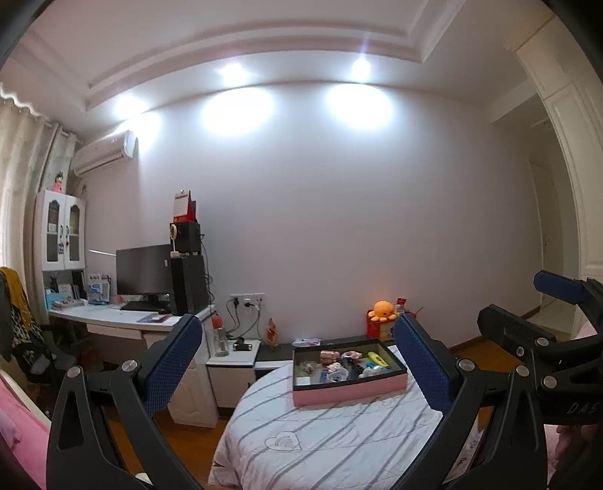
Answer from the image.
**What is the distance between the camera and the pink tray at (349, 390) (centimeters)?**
46

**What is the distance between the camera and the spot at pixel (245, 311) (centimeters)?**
160

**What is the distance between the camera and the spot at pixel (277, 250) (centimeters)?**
164

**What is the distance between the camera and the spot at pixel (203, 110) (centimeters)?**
167

